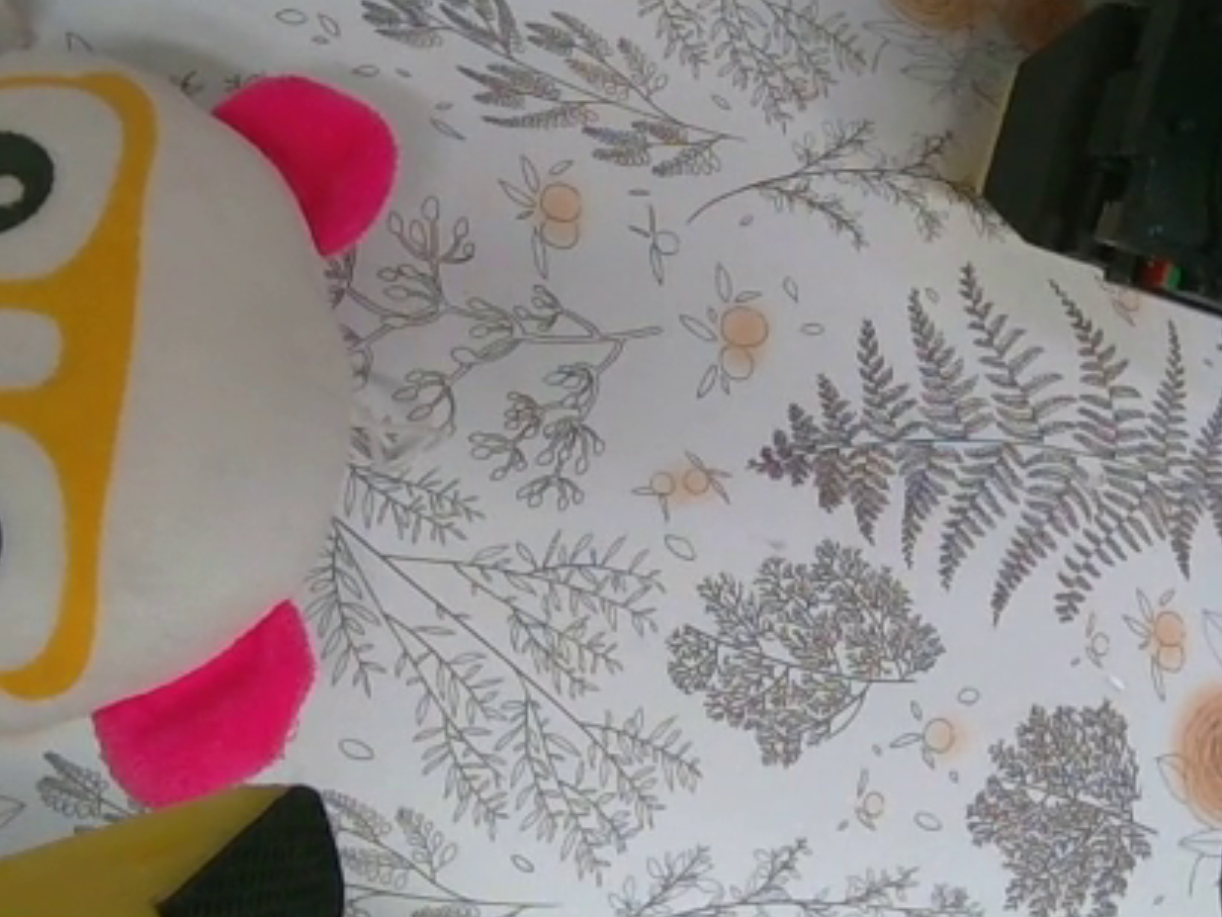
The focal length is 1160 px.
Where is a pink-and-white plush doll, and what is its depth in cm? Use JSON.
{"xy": [25, 425], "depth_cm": 18.0}
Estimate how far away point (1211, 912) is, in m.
0.332
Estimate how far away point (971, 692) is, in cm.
31.7
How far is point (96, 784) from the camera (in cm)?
24.7
